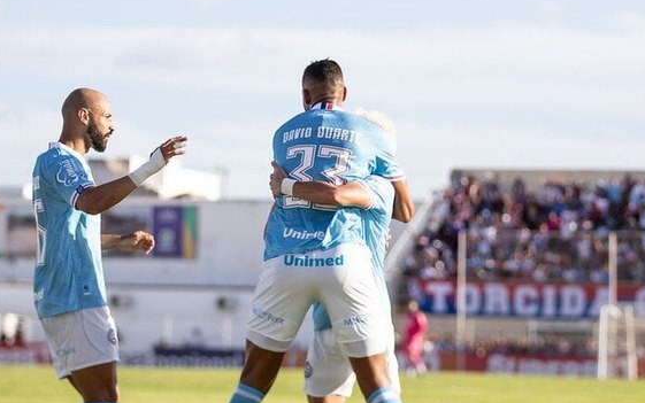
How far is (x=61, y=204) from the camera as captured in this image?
19.2m

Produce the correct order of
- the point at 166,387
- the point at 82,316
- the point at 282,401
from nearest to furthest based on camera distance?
1. the point at 82,316
2. the point at 282,401
3. the point at 166,387

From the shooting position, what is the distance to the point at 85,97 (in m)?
19.6

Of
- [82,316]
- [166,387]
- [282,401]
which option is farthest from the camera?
[166,387]

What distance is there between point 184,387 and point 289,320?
142 feet

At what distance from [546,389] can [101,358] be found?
4692cm

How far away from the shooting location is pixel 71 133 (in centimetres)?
1957

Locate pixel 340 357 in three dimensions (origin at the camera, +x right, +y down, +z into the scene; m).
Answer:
(0.12, 1.01, 21.83)

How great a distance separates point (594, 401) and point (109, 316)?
1476 inches

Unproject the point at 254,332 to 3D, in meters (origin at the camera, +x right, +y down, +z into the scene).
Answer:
(-0.40, 0.77, 19.98)

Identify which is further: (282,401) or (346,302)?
(282,401)

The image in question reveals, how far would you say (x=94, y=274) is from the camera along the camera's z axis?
63.4 ft

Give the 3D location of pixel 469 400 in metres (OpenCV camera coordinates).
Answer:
(2.39, 3.22, 54.89)

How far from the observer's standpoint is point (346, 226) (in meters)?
19.8

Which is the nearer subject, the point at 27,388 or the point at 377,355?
the point at 377,355

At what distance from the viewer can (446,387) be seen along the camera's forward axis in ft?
219

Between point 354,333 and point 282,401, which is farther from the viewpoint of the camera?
point 282,401

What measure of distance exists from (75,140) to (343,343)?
195 cm

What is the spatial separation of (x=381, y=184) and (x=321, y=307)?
52.3 inches

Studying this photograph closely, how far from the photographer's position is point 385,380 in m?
19.7

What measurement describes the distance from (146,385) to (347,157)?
4533 centimetres

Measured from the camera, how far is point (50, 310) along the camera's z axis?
19168 mm

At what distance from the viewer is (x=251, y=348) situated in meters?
20.2
